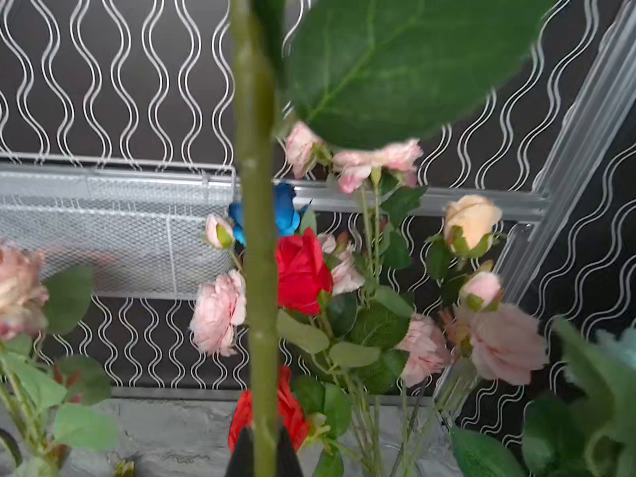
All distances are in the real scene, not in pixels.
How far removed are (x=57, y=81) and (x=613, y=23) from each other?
654mm

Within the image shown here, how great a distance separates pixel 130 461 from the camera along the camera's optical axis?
479 mm

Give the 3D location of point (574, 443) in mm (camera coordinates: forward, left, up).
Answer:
(194, -129, -99)

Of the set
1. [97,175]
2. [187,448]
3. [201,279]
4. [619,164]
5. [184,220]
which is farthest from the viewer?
[187,448]

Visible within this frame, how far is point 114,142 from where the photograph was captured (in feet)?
1.363

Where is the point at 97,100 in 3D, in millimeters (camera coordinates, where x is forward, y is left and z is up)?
(392, 279, 163)

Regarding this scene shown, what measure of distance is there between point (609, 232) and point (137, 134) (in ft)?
1.965

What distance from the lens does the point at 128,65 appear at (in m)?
0.383

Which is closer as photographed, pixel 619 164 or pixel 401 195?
pixel 401 195

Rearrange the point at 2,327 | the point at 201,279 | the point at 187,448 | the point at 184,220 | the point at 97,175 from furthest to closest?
the point at 187,448 > the point at 97,175 > the point at 201,279 > the point at 184,220 > the point at 2,327

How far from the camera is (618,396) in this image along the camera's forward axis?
0.519 ft

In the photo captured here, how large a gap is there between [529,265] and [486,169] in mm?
160

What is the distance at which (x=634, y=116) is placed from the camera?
0.458m

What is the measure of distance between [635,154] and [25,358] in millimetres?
599

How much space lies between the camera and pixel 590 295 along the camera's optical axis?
1.603 feet

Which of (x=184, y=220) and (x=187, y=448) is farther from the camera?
(x=187, y=448)

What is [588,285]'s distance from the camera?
492 mm

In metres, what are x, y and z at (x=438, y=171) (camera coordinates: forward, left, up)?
(0.509, -0.161, 0.086)

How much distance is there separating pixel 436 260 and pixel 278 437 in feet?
1.123

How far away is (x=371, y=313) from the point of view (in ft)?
1.023

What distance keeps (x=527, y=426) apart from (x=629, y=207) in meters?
0.361

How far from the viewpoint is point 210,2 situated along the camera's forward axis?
373 millimetres

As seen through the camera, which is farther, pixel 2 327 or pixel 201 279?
pixel 201 279
